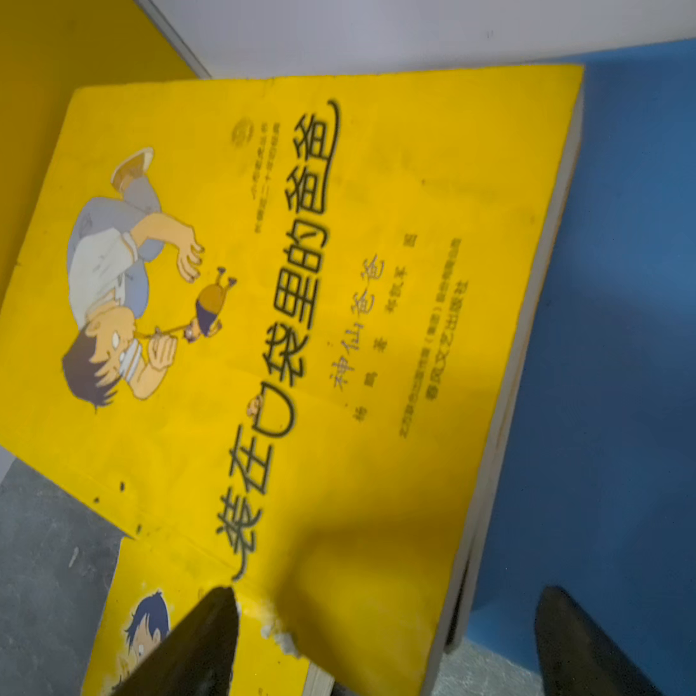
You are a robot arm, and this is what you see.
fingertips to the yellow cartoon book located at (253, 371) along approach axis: 1.8 inches.
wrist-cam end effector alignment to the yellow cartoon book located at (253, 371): 1.4 inches left, 1.3 inches up.
